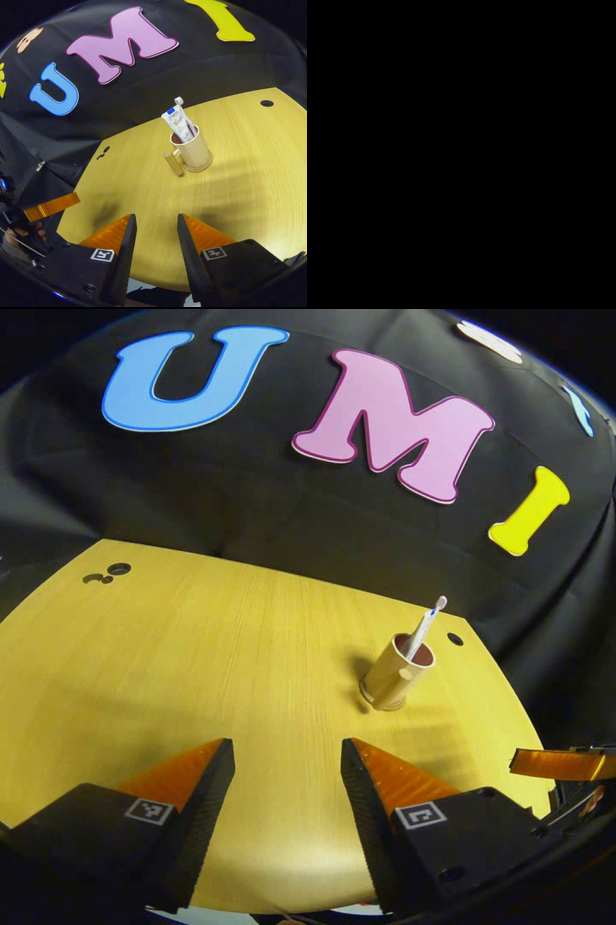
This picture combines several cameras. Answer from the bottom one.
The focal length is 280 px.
The point at [354, 798] vs the point at [397, 675]: is the first one nearer the camera?
Answer: yes
Is the point at [300, 790] nearer to the point the photo was taken from than the point at [481, 766]?
Answer: yes
Guess how far the point at [361, 718] is from the lens.
Answer: Somewhere near 36.7 centimeters.
Which one is more distant from the lens: the point at [153, 598] or the point at [337, 736]?
Answer: The point at [153, 598], I'd say.
How far is the point at [481, 766] from the point at [153, 598]?
Answer: That's roughly 68.1 centimeters.
Distance, the point at [361, 718] to the point at [397, 675]?
Answer: It's about 8.9 centimeters.
